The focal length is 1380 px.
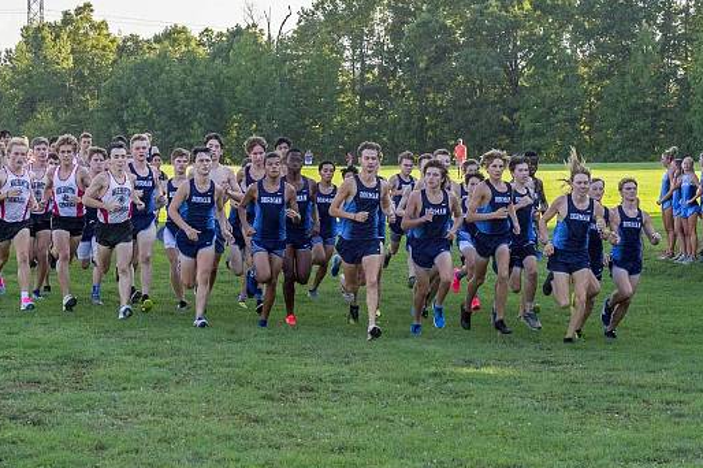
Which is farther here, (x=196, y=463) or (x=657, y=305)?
(x=657, y=305)

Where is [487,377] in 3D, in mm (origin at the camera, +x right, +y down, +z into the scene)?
(1228, 1290, 12410)

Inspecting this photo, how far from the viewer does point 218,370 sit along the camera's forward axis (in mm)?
12369

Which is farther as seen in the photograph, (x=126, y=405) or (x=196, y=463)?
(x=126, y=405)

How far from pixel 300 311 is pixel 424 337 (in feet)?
8.65

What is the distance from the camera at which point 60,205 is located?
16.5 m

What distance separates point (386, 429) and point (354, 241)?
5512mm

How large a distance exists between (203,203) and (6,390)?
15.5 ft

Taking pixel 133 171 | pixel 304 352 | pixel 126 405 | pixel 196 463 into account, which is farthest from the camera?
pixel 133 171

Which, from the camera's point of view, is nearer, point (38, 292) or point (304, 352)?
point (304, 352)

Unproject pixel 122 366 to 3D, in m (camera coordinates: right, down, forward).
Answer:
(-2.07, 1.19, 12.46)

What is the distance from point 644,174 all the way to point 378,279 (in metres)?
39.9

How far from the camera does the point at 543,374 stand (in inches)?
498

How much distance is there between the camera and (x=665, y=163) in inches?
934

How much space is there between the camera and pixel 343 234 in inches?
607

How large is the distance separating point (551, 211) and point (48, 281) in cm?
731

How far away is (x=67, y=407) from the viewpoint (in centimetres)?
1053

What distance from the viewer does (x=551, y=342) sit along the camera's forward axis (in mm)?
15047

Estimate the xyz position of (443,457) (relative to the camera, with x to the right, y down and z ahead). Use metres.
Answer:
(0.61, 1.47, 9.05)

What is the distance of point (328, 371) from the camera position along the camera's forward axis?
40.7ft

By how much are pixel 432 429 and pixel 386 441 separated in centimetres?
59

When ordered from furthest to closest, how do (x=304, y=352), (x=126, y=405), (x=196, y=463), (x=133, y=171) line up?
(x=133, y=171) > (x=304, y=352) > (x=126, y=405) > (x=196, y=463)

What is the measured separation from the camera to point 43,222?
17.5 meters
